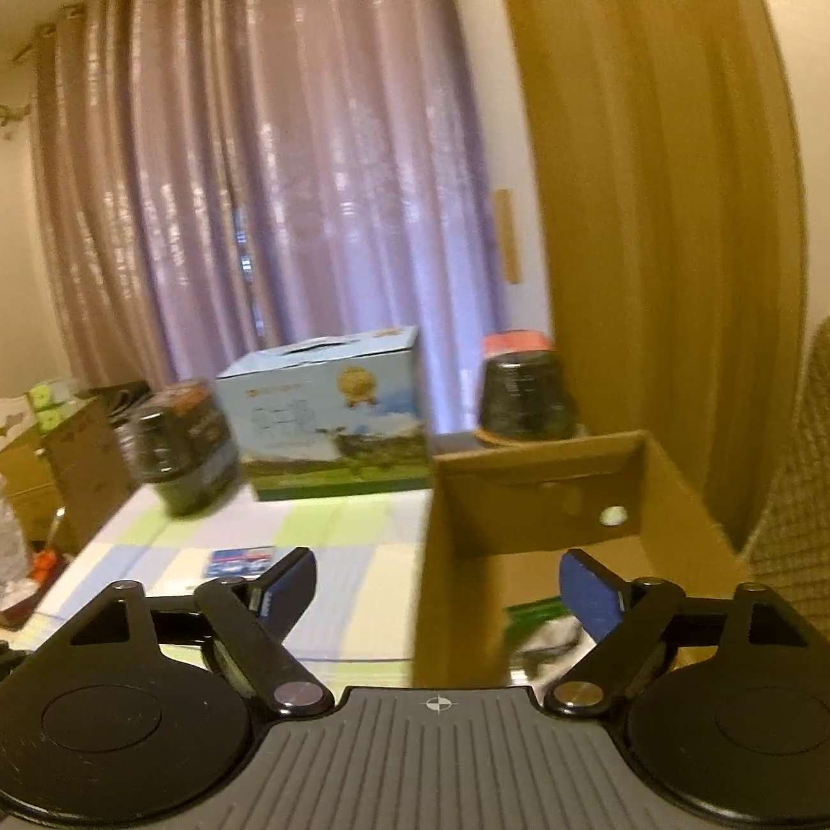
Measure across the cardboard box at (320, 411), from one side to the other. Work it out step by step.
Real span ≈ 21.9 cm
Edges: (314, 340), (328, 495)
Apparent span = √((328 − 314)² + (495 − 340)²) = 156 px
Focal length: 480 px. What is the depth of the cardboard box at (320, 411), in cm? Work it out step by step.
Distance from the camera = focal length × real span / apparent span = 480 × 21.9 / 156 = 67.4 cm
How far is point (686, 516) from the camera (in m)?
0.344
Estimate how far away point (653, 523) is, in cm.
43.5
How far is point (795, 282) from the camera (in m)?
0.646
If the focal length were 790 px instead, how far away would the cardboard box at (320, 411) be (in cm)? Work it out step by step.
Distance from the camera = focal length × real span / apparent span = 790 × 21.9 / 156 = 110.9 cm
